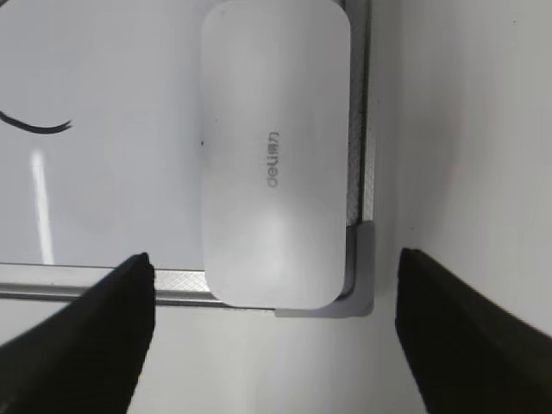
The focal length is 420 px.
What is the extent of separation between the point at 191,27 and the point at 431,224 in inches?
5.97

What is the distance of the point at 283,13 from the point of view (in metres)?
0.18

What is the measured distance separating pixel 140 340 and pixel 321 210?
0.10m

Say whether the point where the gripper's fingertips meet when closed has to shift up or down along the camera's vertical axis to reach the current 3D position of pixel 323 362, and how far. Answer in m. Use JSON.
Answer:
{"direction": "down", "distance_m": 0.066}

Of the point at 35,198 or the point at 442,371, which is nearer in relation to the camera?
the point at 442,371

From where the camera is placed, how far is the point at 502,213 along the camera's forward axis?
0.21 meters

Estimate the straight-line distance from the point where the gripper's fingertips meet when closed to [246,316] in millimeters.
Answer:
114

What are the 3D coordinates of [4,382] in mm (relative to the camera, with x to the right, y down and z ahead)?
(-40, 28, 63)

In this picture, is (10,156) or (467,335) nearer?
(467,335)

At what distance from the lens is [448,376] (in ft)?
0.30

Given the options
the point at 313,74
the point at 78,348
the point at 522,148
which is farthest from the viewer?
the point at 522,148

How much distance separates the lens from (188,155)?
0.21 meters

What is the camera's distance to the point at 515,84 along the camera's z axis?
20.3 centimetres

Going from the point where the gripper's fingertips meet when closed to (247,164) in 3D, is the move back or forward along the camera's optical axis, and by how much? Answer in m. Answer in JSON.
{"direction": "forward", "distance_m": 0.062}

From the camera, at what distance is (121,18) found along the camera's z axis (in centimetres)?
20.5

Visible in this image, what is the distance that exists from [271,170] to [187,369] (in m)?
0.13

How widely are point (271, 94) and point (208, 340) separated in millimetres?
135

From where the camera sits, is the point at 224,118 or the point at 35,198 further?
the point at 35,198

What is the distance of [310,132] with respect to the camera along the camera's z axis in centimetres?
18.0

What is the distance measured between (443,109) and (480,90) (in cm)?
1.9

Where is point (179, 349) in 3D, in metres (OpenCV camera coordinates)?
(-0.053, 0.086, 0.231)

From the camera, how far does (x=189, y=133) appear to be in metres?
0.21

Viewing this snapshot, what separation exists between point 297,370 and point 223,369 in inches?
1.56

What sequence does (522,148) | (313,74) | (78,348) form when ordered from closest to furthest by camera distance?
(78,348), (313,74), (522,148)

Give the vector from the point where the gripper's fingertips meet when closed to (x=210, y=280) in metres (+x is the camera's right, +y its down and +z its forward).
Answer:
(-0.028, 0.014, 0.066)

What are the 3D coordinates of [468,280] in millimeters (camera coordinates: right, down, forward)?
(96, 45, 215)

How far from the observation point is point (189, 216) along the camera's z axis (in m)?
0.21
